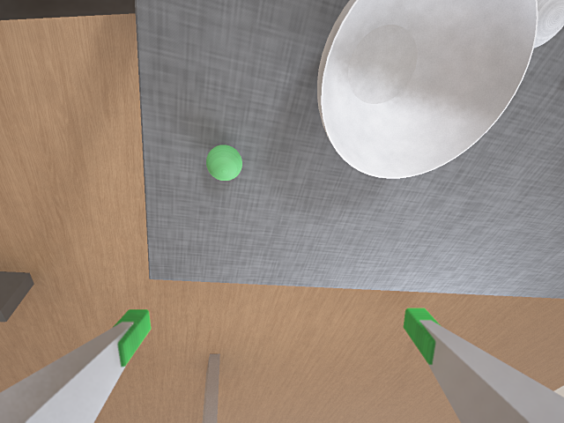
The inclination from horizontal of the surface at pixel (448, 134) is 73 degrees.
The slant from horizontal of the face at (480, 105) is 77 degrees.
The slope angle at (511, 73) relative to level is 85 degrees.
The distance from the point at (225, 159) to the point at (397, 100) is 202 mm.
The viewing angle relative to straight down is 37 degrees.
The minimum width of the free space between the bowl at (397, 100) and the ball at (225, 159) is 99 mm.
